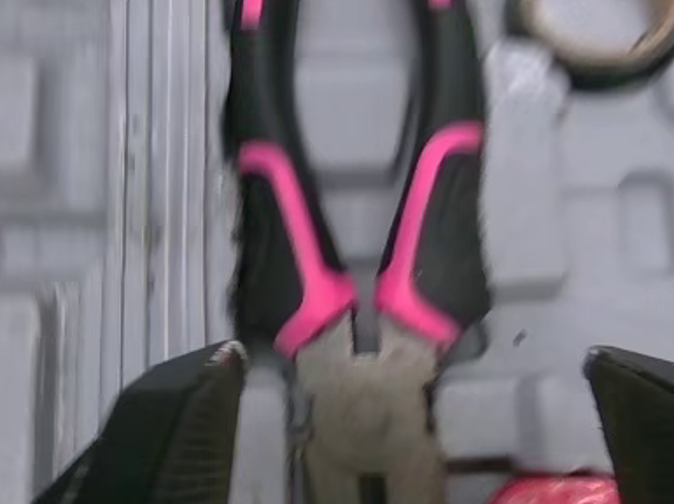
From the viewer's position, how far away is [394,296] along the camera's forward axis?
0.13 metres

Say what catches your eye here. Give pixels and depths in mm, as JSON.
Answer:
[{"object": "pliers", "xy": [349, 310], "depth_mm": 134}]

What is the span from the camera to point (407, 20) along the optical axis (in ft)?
0.54

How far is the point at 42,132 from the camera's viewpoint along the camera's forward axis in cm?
15.0

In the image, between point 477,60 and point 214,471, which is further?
point 477,60

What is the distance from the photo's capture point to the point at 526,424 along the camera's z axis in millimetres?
133

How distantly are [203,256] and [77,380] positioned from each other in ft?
0.11

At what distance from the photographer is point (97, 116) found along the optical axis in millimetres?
152

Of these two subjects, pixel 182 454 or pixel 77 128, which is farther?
pixel 77 128

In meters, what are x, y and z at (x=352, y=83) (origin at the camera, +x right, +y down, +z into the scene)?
(0.004, -0.038, 0.159)

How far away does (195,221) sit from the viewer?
0.453ft

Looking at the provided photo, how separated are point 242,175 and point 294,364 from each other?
0.04 meters

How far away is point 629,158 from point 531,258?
1.34 inches

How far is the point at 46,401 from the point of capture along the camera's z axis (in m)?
0.13

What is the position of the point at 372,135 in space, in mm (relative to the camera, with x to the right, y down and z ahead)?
(8, -26, 156)

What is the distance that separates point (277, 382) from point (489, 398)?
4.3 centimetres

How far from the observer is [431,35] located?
14.9 centimetres
